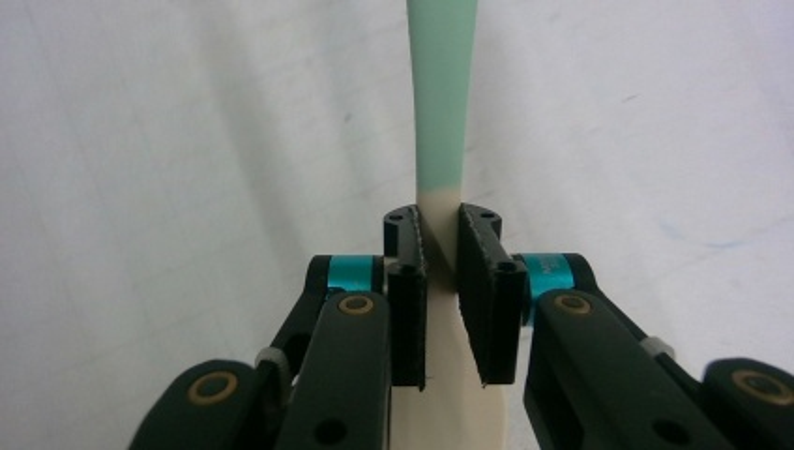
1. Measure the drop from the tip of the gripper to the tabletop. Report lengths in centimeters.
I'd estimate 4.9 cm.
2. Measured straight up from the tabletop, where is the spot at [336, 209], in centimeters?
Its height is 0.0 cm.
